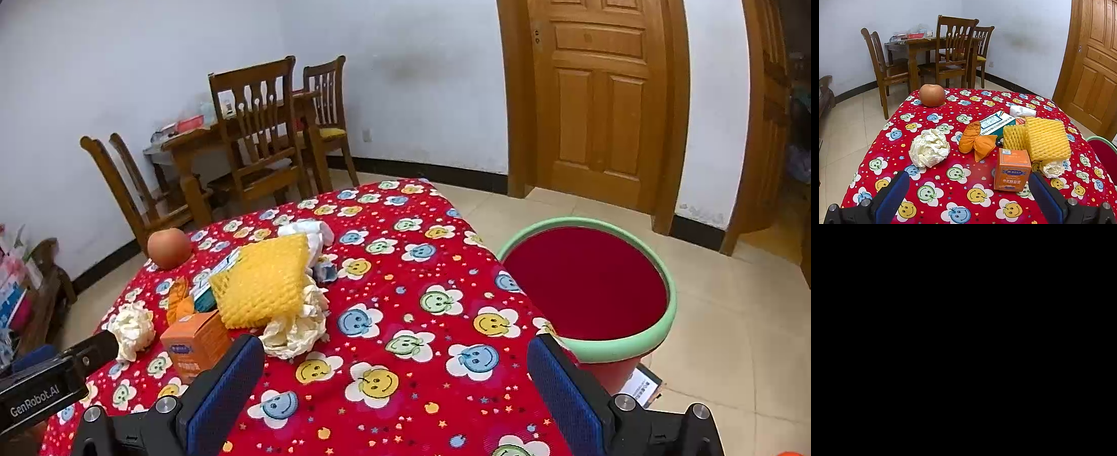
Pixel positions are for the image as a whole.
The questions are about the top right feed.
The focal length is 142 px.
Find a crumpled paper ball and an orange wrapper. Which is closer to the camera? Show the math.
Crumpled paper ball: at (929, 147), depth ~ 21.3 cm
Orange wrapper: at (976, 141), depth ~ 23.9 cm
Comparison: 21.3 < 23.9
Closer: crumpled paper ball
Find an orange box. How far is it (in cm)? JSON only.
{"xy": [1012, 169], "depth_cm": 17.3}
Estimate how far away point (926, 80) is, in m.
1.525
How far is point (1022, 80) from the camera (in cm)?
181.4
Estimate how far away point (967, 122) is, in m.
0.334
